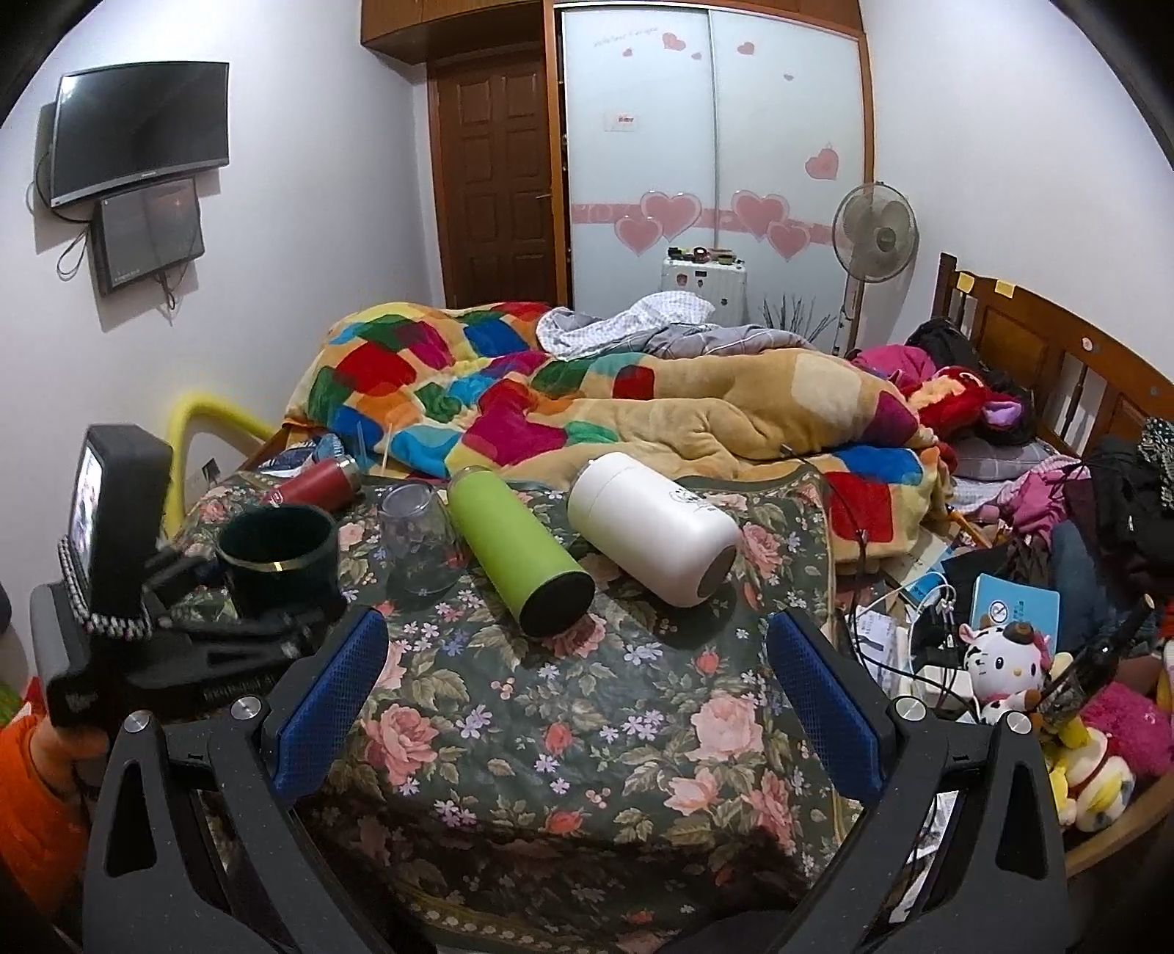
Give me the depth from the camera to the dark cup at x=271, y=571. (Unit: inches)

Around 6.8 inches.

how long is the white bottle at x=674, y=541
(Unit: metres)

Approximately 0.147 metres.

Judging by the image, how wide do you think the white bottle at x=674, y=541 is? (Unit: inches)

Best guess: 3.1 inches.

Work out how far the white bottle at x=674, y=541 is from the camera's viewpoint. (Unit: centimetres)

32.2 centimetres, roughly.

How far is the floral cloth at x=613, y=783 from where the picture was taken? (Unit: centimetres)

Around 24.8 centimetres.

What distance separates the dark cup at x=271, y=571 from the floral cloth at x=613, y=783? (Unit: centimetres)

Approximately 23.8 centimetres.

